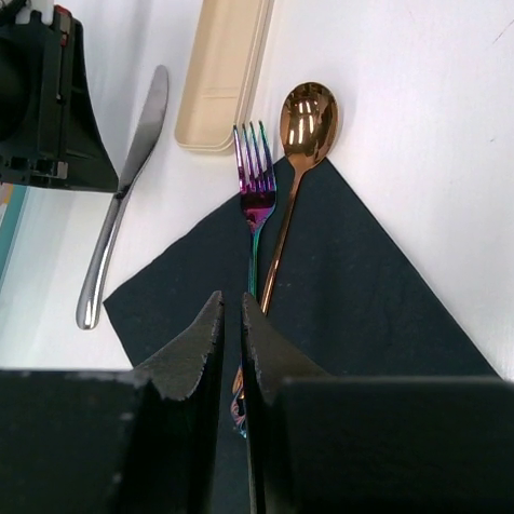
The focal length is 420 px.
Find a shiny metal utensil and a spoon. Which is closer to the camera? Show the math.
Shiny metal utensil: at (149, 125), depth ≈ 34.4 cm
Spoon: at (310, 108), depth ≈ 26.1 cm
Compare the depths: 26.1 < 34.4
Closer to the camera: spoon
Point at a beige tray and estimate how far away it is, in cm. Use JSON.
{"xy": [231, 28], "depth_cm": 33.0}
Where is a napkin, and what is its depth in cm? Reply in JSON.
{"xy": [351, 302], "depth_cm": 25.6}
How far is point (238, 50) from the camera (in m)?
0.323
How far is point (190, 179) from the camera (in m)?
0.320
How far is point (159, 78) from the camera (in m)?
0.350
